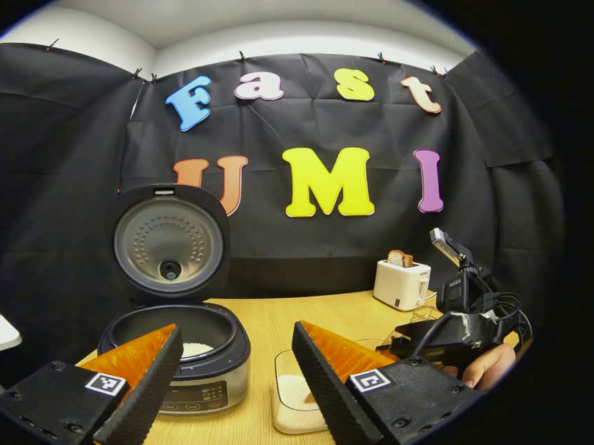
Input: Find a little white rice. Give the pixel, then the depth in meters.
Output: (197, 348), 0.310 metres
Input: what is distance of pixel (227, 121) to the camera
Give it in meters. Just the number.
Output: 0.809
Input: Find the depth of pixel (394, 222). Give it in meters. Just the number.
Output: 0.797
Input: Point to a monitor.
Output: not in frame
